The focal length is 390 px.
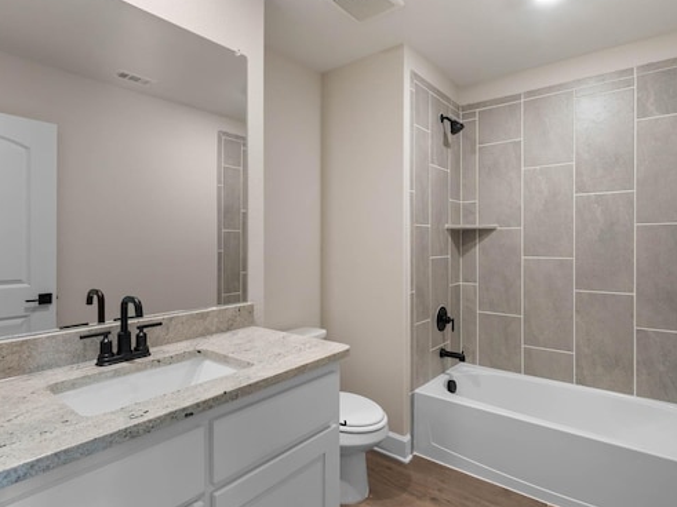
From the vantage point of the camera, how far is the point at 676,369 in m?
2.15

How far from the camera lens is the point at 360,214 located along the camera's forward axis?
2.53 m

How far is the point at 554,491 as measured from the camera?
1.94 metres

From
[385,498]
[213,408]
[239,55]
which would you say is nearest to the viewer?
[213,408]

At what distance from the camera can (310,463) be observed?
1252mm

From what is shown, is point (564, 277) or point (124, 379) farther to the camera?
point (564, 277)

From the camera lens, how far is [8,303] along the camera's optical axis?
1.16 metres

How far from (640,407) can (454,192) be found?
69.3 inches

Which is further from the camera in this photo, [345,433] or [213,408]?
[345,433]

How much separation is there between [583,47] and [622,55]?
23 cm

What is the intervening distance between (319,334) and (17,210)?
1.64 m

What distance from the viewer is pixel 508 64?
2.56 meters

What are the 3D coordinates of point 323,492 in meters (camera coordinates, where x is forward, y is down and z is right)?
(1.30, 0.80, -0.05)

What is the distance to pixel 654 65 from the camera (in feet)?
7.17

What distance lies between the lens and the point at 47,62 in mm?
1195

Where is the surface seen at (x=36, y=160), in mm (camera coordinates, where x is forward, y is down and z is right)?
(1182, -278, -901)

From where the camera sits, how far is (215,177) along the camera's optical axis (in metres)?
1.63

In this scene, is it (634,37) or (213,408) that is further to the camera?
(634,37)

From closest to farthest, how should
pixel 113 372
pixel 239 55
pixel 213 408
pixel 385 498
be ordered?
pixel 213 408, pixel 113 372, pixel 239 55, pixel 385 498

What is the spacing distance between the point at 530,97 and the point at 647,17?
28.5 inches

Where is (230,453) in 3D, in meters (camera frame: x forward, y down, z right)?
(1.02, 0.52, -0.28)

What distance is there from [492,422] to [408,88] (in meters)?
2.00

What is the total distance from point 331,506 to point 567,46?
275 centimetres
